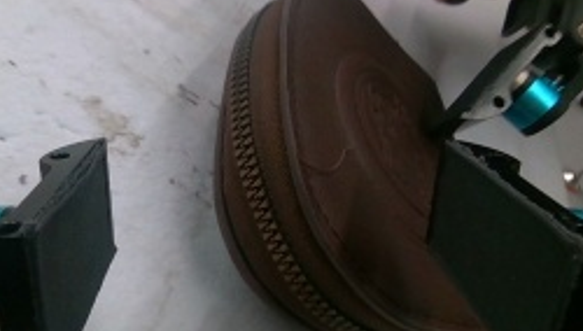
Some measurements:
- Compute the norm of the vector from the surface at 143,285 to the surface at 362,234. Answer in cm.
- 5.3 cm
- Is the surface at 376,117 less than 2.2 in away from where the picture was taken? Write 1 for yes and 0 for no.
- 0
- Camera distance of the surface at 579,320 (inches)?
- 2.8 in
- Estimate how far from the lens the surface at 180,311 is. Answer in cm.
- 11.9 cm
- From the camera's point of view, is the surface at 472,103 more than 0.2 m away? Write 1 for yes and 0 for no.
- 0
